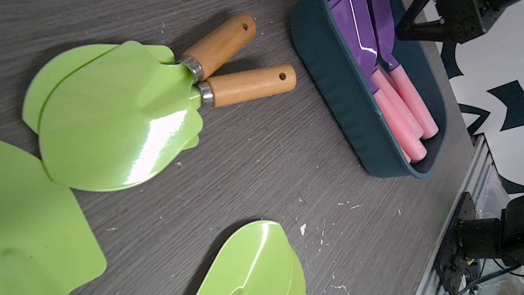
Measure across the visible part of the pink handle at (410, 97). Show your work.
Physical size ≈ 9.4 cm
Edges: (394, 69), (433, 135)
Size in pixels = √((433 − 394)² + (135 − 69)²) = 77 px
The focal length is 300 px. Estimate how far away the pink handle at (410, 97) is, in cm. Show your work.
Distance from the camera = focal length × physical size / size in pixels = 300 × 9.4 / 77 = 36.6 cm
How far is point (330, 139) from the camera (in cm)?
34.1
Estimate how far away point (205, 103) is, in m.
0.231
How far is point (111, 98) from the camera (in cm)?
18.6
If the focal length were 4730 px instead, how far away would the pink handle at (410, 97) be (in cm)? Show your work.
Distance from the camera = focal length × physical size / size in pixels = 4730 × 9.4 / 77 = 577.4 cm
